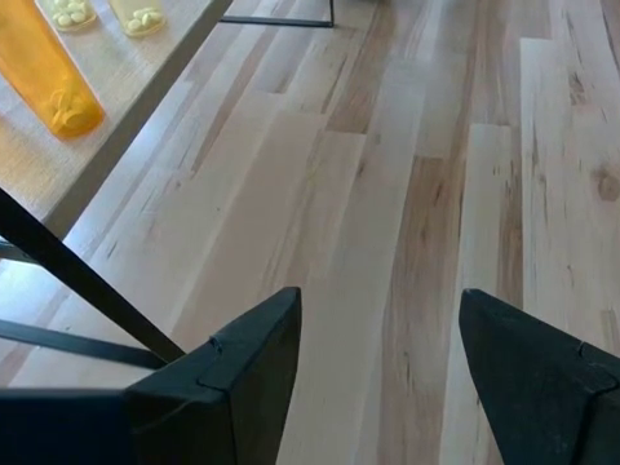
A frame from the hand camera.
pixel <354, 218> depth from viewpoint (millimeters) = 323
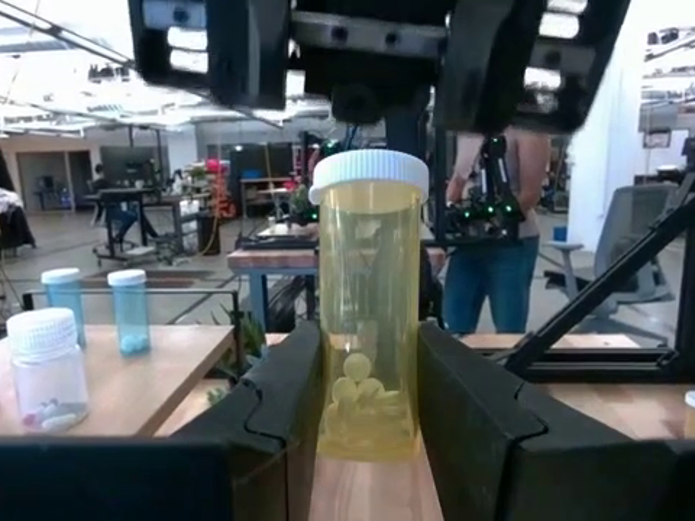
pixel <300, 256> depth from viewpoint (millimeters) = 1735
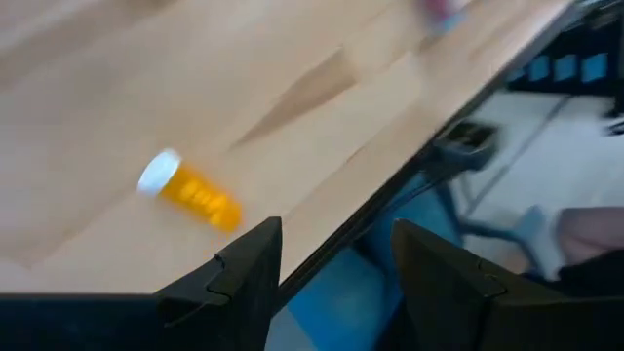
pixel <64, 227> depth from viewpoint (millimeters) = 184
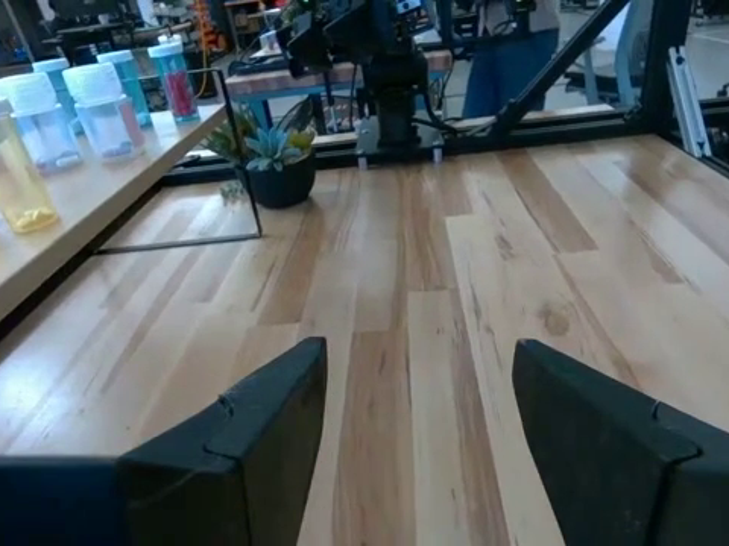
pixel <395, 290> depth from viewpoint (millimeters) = 433
